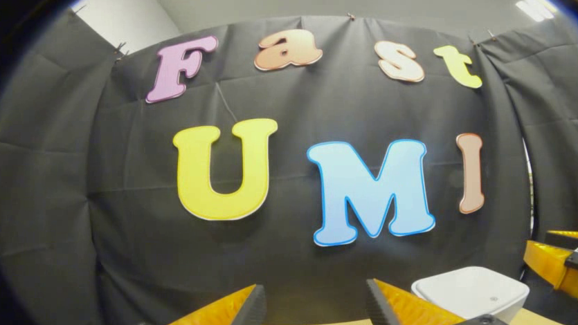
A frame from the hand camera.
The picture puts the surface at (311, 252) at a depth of 59.1 cm.
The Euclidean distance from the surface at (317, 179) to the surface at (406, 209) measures 30.0 cm.
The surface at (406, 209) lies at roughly 59.7 cm from the camera.
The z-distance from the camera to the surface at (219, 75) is 70.9 cm.
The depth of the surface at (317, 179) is 63.1 cm.
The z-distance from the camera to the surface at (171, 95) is 70.4 cm.
